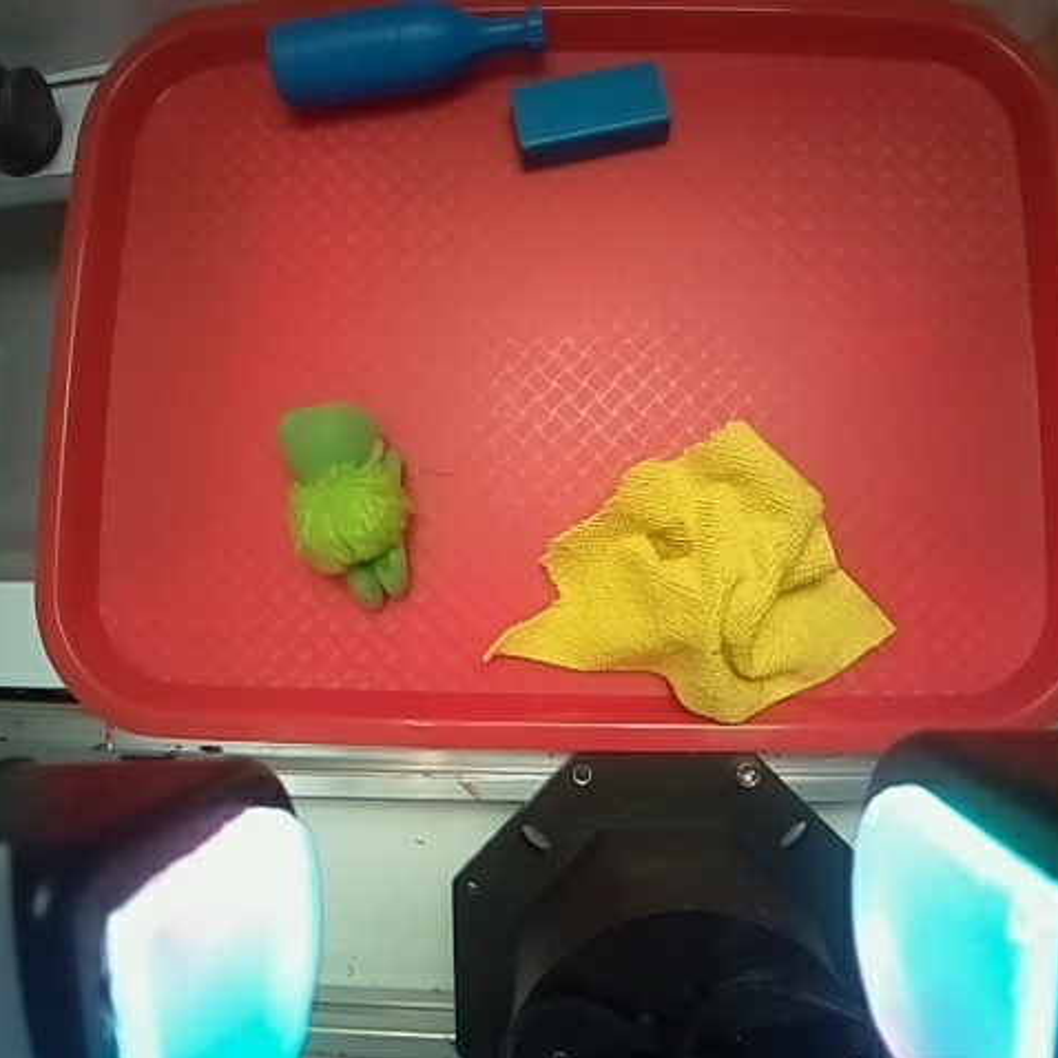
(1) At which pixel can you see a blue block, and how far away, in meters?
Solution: (589,113), 0.295 m
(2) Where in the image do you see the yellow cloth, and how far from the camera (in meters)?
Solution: (707,581), 0.254 m
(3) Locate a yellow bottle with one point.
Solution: Not in the image.
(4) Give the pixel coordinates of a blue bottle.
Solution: (401,49)
